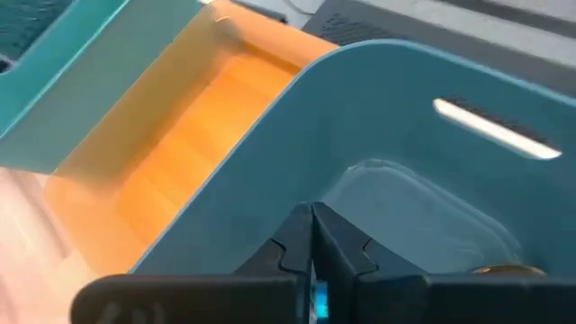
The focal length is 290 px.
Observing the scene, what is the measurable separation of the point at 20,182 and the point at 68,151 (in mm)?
184

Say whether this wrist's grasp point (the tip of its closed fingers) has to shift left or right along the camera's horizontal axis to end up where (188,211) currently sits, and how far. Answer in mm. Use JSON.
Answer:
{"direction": "left", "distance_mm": 62}

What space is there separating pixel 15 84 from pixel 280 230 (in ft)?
1.447

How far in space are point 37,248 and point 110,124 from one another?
0.596 feet

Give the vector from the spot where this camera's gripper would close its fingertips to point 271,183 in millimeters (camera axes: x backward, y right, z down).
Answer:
(-83, -20, -5)

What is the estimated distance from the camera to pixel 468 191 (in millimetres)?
208

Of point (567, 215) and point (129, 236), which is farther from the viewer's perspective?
point (129, 236)

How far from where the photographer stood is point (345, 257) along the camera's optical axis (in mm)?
65

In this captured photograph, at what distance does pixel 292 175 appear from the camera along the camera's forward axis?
205mm

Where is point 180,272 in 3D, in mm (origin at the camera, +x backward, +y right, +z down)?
(-172, -62, 64)

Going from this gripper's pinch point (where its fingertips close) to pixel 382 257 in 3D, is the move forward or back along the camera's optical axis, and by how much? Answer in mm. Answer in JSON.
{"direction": "back", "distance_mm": 45}

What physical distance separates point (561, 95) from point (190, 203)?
0.585 ft

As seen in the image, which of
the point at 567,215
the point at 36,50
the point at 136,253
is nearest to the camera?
the point at 567,215

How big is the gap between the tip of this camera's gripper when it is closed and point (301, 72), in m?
0.087

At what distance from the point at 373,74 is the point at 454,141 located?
0.067 metres

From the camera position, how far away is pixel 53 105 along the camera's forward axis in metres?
0.241

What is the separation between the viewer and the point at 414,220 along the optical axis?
226 millimetres

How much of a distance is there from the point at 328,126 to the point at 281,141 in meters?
0.039

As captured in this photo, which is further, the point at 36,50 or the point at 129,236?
the point at 36,50

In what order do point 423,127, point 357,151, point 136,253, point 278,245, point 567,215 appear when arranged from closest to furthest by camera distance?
point 278,245, point 567,215, point 423,127, point 357,151, point 136,253

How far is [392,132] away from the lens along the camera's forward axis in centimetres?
21.0

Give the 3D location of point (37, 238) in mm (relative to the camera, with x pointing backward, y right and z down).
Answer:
(-338, -290, 88)

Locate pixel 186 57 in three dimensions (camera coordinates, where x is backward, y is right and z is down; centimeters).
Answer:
(-31.0, -10.5, -11.3)

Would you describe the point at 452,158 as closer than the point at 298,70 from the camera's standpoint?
Yes

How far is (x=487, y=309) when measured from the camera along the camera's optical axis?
0.036 m

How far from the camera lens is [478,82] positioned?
142 mm

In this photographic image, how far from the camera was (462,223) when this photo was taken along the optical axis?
214 mm
